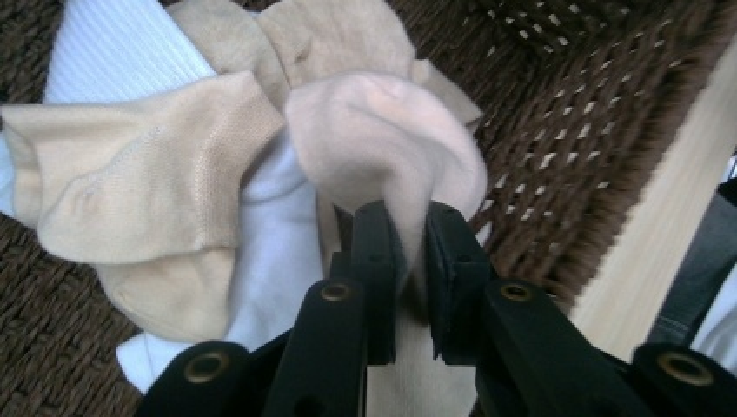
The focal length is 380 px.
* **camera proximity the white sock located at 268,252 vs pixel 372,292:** pixel 372,292
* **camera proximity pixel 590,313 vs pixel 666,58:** pixel 666,58
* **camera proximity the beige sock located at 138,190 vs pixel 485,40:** the beige sock located at 138,190
